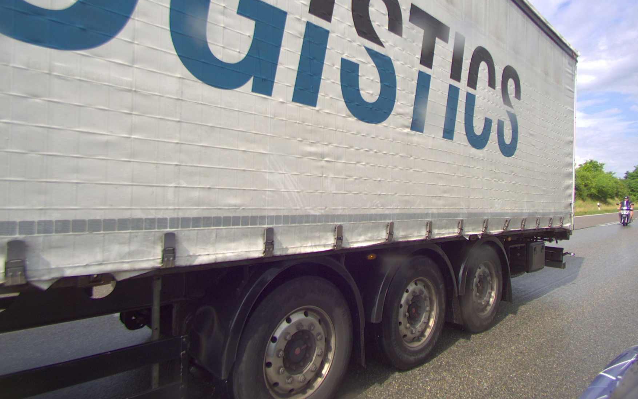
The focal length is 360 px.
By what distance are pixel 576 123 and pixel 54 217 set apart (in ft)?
22.6

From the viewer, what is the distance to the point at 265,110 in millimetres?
1933

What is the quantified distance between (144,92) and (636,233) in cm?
1904

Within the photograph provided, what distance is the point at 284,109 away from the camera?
2093 mm

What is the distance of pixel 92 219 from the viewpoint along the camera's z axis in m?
1.44

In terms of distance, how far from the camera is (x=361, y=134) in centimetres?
259

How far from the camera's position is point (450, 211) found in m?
3.22

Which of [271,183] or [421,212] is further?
[421,212]

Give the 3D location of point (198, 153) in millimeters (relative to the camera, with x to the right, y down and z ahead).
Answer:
(-573, -210, 1714)

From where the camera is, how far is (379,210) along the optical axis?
8.55ft

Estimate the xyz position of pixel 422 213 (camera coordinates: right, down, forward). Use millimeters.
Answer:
(848, 113, 2953)

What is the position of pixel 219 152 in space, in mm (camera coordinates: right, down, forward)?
(-489, -222, 1784)

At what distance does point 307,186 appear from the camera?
2244 millimetres

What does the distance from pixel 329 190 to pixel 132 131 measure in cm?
119

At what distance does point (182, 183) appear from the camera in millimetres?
1678

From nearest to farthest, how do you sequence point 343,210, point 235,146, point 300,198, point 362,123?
point 235,146 → point 300,198 → point 343,210 → point 362,123

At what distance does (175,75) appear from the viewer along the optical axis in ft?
5.64

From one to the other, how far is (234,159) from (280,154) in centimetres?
25

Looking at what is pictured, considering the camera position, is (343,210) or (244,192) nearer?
(244,192)

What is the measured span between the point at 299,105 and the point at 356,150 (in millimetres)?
585

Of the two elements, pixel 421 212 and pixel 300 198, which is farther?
pixel 421 212

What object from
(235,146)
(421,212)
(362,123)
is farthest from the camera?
(421,212)

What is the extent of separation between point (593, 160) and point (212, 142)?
90285mm
